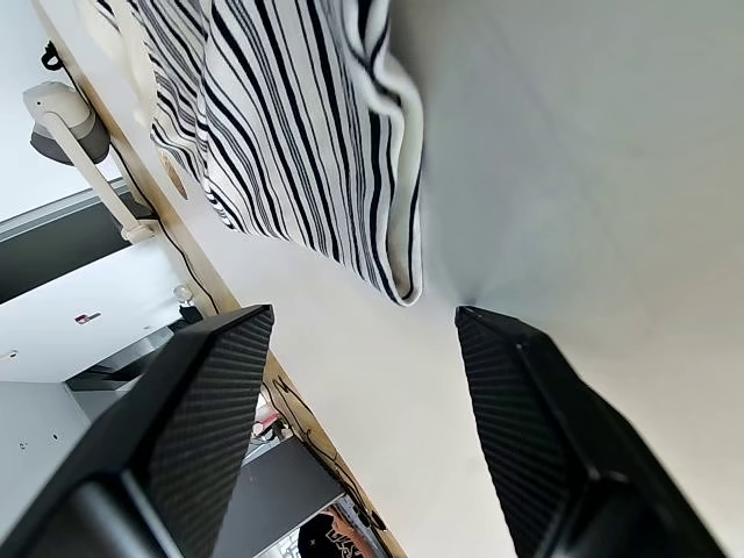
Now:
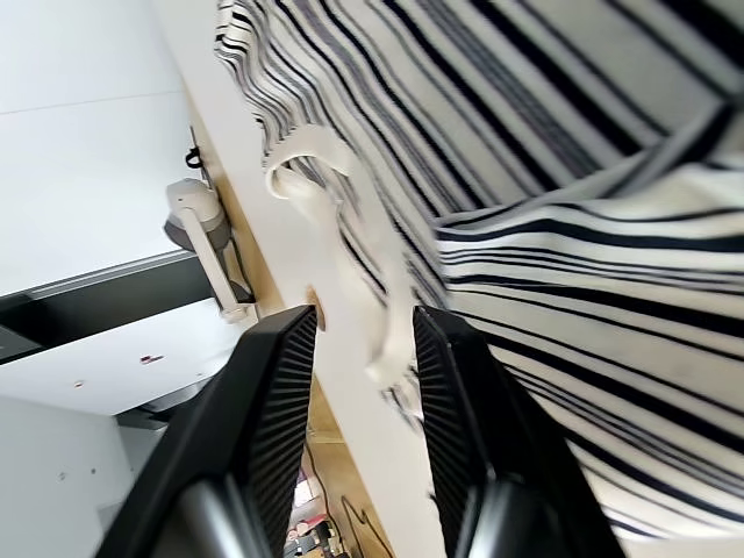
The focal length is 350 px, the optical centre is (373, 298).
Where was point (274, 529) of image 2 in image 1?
on the gripper
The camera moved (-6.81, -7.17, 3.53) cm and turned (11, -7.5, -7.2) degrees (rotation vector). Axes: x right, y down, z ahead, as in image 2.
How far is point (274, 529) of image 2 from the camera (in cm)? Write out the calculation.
Same point in image 1: it moves with the camera, so can't triangulate
Depth by eye: about 6.5 cm
